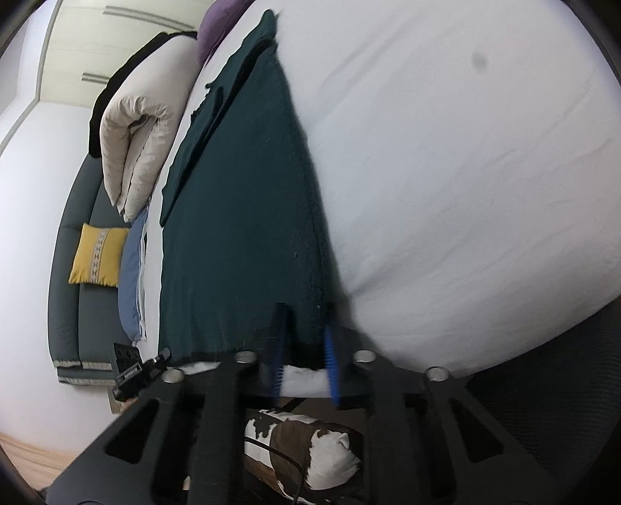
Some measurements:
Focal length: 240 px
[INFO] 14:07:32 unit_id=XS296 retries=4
### Tell me the distance from the viewpoint to the folded cream duvet @ (x=136, y=144). In mm, please. Roughly is fine.
847

### So is the yellow cushion @ (x=97, y=256) further from the camera than 500 millimetres, would you say? True or false?
true

### Give an estimate of the distance between the yellow cushion @ (x=97, y=256) and the blue pillow @ (x=132, y=272). In mm, please. Roughly is fine.
417

### How far into the scene is the blue pillow @ (x=132, y=272), counting from the camera? In mm, please. Roughly is fine.
1092

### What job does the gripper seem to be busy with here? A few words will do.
Handling or folding dark cloth

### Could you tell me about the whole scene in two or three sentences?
A dark gripper reaches over a white sheet with a dark green cloth laid out on it. Off to the left, tilted by the camera angle, are a grey seat with cushions and a folded cream duvet. A brown and white patterned item can be seen below, between the gripper's fingers.

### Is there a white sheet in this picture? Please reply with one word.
Yes

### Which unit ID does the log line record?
The log line records the unit ID XS296.

